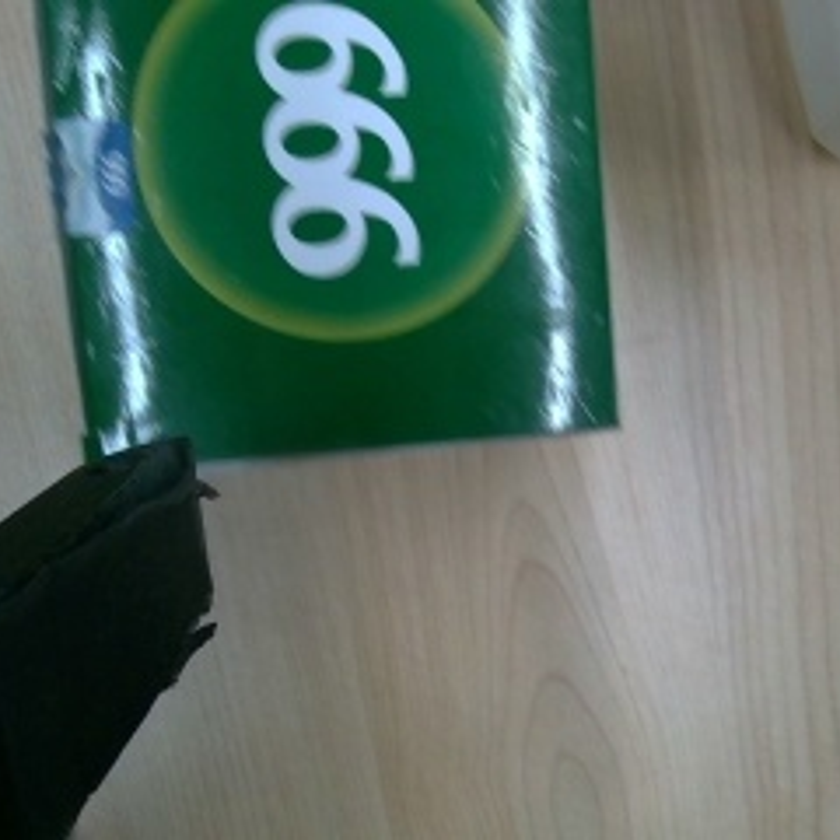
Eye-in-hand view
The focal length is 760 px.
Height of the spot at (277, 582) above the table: 0.000 m.
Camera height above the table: 0.183 m.
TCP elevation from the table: 0.073 m.
